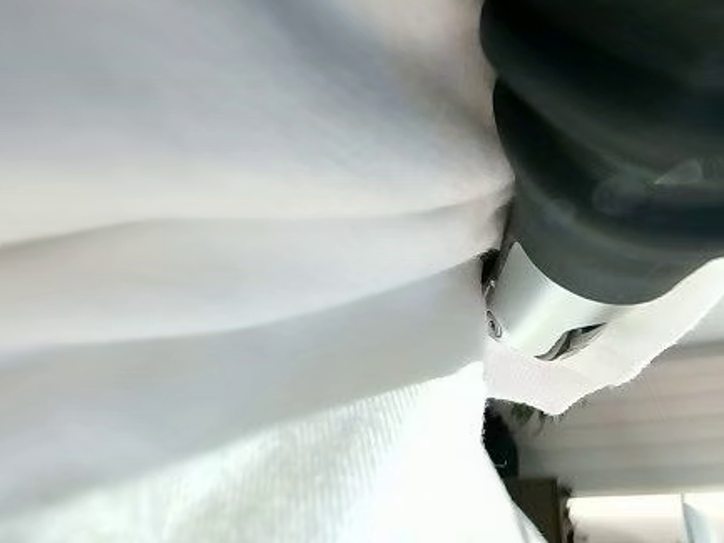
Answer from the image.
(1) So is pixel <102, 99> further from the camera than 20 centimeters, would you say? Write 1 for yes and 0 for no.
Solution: 0
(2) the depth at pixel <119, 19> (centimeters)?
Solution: 8 centimeters.
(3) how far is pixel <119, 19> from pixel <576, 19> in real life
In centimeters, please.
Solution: I'd say 6 centimeters.
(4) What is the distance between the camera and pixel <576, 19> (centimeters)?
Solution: I'd say 6 centimeters.
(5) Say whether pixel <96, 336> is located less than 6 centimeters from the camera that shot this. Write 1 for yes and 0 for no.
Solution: 0
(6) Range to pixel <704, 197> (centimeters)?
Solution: 7 centimeters, roughly.
